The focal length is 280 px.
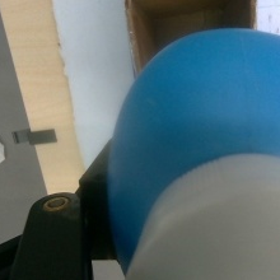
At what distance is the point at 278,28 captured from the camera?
341 millimetres

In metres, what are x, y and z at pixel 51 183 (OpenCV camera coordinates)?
(-0.144, 0.073, 0.486)

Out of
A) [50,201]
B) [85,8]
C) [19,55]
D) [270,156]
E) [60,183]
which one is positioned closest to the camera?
[270,156]

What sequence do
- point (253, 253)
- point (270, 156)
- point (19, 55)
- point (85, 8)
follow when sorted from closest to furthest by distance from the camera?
point (253, 253) < point (270, 156) < point (85, 8) < point (19, 55)

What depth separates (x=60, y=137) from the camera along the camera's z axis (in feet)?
1.50

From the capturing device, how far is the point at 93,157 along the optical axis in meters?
0.45

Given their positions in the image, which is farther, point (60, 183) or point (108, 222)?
point (60, 183)

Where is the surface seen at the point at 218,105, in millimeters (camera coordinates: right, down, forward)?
(22, -10, 77)

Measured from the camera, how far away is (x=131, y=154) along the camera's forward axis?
8.7 cm

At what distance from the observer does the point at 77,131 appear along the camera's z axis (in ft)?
1.45

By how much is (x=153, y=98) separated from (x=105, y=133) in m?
0.35

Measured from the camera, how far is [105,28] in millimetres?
391

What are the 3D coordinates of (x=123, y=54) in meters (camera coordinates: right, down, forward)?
(-0.020, -0.120, 0.396)

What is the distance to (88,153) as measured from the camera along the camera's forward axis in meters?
0.45

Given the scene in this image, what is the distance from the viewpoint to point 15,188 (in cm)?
126.0

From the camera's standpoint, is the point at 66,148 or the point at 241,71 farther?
the point at 66,148

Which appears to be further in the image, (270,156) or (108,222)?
(108,222)

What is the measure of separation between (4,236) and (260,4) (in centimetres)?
139.3

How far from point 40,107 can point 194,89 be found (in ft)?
1.33

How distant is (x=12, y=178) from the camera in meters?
1.25

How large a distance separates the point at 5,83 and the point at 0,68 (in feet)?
0.19

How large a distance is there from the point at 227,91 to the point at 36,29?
404 millimetres
